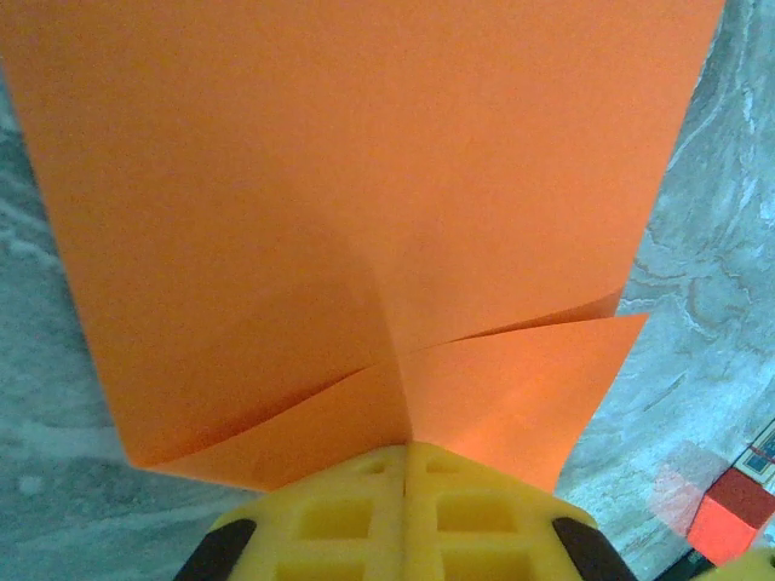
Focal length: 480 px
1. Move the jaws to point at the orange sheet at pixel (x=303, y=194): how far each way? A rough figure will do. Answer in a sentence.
The gripper is lined up with the orange sheet at pixel (x=303, y=194) once it moves 12 millimetres to the left and 58 millimetres up.
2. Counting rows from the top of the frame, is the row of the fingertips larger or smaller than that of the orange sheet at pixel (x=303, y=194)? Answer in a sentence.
The row number is larger for the fingertips.
